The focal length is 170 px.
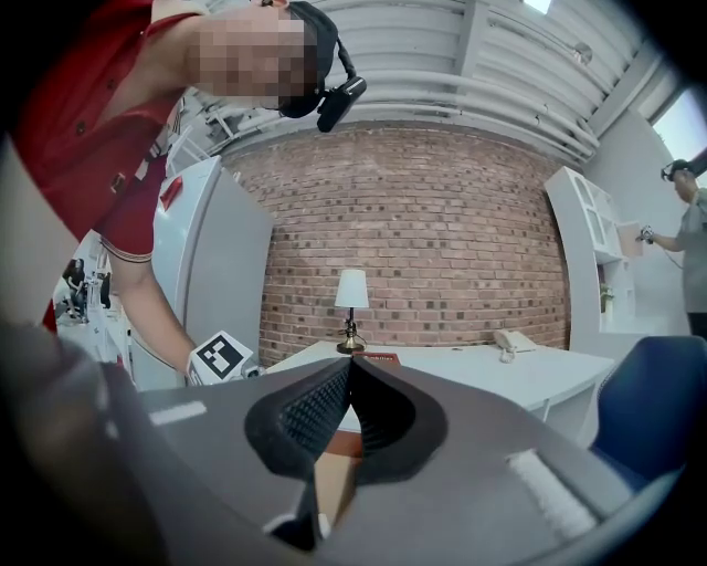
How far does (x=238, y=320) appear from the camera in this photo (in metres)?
0.74

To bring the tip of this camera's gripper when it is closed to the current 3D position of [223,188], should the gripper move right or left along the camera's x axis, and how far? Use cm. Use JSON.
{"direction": "left", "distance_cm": 57.5}

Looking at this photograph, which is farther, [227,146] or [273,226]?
[227,146]

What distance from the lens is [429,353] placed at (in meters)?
0.73

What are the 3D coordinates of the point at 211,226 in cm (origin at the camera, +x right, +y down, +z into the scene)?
(-59.4, -22.4, 55.2)

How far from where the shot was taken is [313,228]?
41.58 inches

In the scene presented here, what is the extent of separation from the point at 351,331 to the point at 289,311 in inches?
17.63

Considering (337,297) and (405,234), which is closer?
(337,297)

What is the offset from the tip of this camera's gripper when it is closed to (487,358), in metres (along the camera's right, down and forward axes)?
(0.584, 0.288, 0.456)

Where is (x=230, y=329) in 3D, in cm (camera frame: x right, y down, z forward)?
(-60.4, 24.6, 68.7)

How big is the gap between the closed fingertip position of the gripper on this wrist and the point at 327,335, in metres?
0.88

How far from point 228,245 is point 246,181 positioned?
1031mm

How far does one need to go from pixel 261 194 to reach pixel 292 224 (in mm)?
483

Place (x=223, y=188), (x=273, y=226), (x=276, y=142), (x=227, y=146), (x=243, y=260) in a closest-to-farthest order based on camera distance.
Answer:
(x=223, y=188)
(x=243, y=260)
(x=273, y=226)
(x=276, y=142)
(x=227, y=146)

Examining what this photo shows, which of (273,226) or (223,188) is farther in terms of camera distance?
(273,226)

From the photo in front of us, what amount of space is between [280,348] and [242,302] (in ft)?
1.26

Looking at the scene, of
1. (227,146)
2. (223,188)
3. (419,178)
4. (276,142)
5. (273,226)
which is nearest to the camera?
(223,188)

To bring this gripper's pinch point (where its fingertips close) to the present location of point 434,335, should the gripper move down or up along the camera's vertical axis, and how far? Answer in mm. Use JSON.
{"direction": "down", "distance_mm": 259}

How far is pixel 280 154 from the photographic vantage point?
1243mm

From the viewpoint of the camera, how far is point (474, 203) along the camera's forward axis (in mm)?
926

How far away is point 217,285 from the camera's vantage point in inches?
23.95

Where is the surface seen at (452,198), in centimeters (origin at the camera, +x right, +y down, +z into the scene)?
(66.0, -54.5, 95.5)

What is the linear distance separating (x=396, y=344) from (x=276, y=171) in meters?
1.60

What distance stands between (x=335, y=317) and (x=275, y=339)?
425 millimetres

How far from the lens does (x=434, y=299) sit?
0.88 m

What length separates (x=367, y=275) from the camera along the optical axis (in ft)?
3.14

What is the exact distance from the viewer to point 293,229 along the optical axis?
107.8 cm
